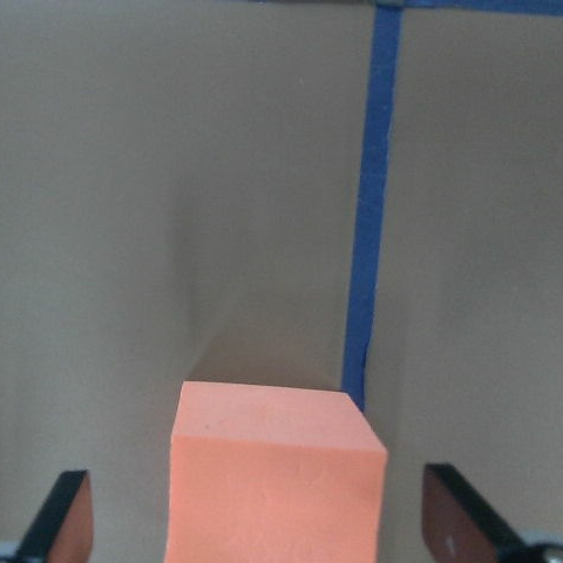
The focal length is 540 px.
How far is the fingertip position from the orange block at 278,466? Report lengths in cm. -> Close to 1.3 cm.
